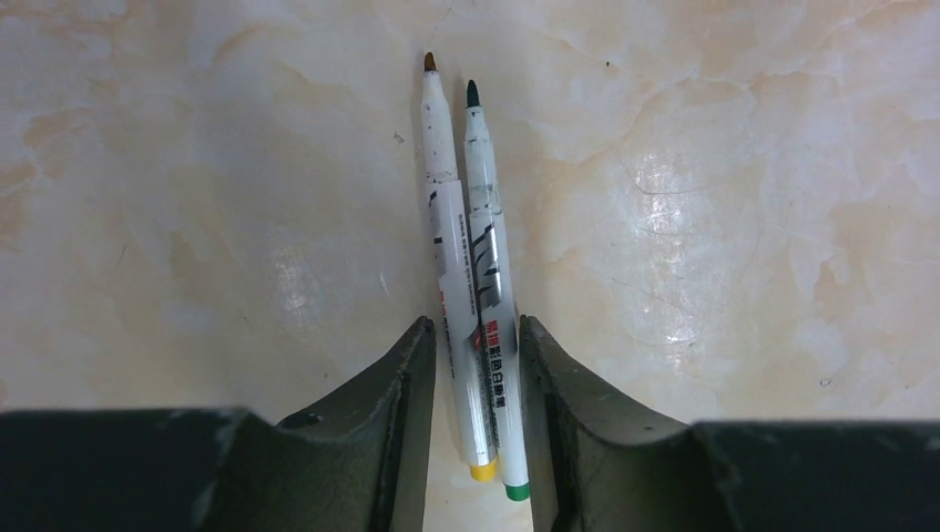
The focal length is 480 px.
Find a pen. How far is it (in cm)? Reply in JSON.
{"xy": [488, 222], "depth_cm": 13.6}
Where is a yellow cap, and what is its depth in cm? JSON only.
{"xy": [481, 471], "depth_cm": 15.4}
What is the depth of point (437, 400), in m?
0.16
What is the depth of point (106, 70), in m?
0.12
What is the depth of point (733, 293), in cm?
15.8
